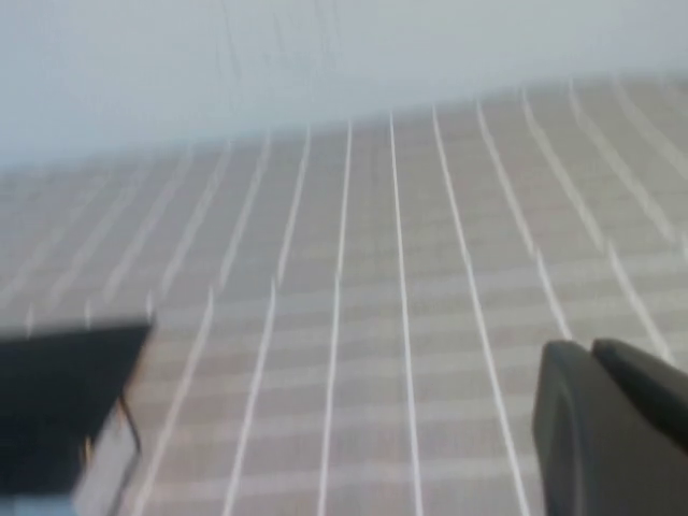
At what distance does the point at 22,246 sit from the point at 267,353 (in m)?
0.330

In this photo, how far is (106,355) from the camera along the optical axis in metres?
0.392

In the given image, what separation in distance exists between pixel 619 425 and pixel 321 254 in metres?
0.455

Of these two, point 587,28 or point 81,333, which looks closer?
point 81,333

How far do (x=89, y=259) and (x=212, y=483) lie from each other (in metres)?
0.309

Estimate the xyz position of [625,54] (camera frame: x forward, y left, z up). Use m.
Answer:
(0.716, -0.318, 0.232)

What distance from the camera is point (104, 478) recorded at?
34.0cm

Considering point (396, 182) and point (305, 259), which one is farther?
point (396, 182)

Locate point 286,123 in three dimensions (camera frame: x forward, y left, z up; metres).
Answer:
(0.767, 0.057, 0.169)

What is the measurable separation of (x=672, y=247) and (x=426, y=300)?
0.182m

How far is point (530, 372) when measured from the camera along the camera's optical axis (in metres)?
0.384

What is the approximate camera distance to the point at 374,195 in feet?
2.013

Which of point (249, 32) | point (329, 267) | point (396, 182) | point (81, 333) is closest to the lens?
point (81, 333)

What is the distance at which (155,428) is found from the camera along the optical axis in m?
0.391

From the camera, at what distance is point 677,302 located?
41.9 centimetres

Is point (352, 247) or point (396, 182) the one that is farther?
point (396, 182)

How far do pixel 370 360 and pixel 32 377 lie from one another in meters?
0.204

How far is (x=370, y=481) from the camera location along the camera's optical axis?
0.335 metres

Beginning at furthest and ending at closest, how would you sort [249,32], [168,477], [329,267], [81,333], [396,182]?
1. [249,32]
2. [396,182]
3. [329,267]
4. [81,333]
5. [168,477]

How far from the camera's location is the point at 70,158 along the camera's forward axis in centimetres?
79.9

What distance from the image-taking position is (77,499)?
31.5 centimetres

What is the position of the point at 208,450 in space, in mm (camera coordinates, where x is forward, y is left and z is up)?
(369, 72, -106)

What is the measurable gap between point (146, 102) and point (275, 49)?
166mm
